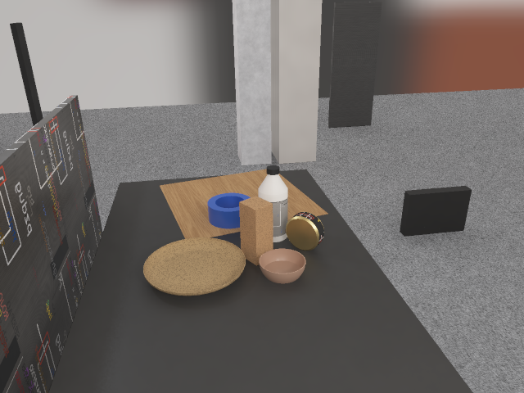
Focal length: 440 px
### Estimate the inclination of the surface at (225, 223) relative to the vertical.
0 degrees.

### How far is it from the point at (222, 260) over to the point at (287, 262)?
144 millimeters.

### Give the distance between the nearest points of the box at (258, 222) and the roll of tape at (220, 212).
114 millimeters.

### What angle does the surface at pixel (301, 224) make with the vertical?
0 degrees.

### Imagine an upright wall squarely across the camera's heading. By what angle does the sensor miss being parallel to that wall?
24 degrees.

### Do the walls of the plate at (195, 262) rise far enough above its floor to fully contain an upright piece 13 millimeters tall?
Yes.

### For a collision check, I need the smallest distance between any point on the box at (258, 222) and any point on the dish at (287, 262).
8 millimeters.

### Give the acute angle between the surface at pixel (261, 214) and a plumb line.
0 degrees.

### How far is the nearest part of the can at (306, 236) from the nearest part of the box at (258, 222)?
57 millimeters.

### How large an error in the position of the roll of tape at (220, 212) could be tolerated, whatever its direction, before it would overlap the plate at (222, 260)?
90 millimeters.

